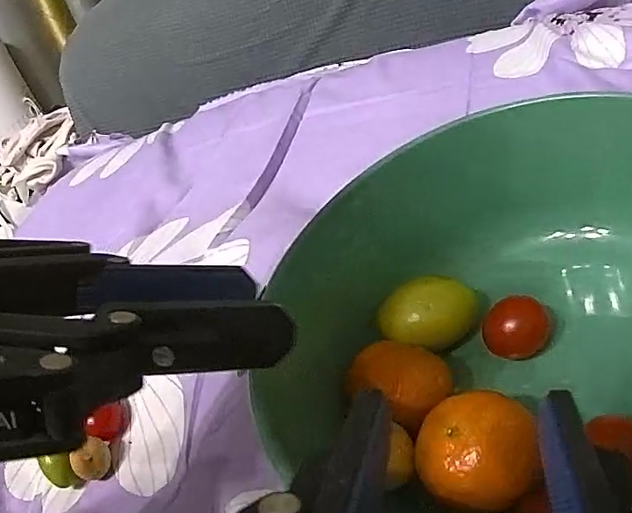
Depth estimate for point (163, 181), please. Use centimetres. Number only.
51.6
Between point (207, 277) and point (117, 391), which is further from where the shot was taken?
point (207, 277)
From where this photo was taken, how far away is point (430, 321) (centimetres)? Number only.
22.4
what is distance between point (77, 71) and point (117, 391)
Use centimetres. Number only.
81.4
